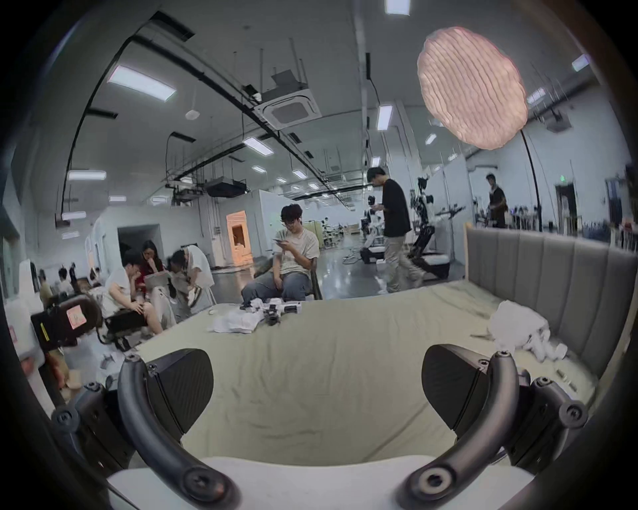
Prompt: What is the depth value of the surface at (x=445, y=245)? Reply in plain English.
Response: 336 centimeters, roughly.

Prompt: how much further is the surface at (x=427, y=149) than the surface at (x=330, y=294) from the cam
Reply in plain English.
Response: Roughly 342 centimeters.

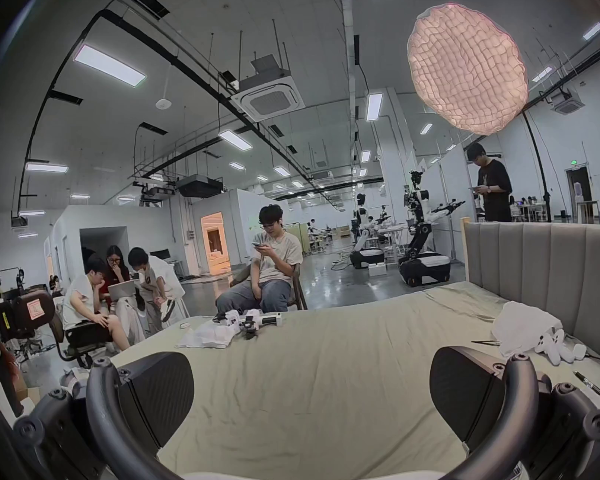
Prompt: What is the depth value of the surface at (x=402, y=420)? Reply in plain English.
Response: 32 centimeters, roughly.

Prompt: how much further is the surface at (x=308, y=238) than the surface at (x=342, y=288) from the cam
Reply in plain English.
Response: Roughly 449 centimeters.

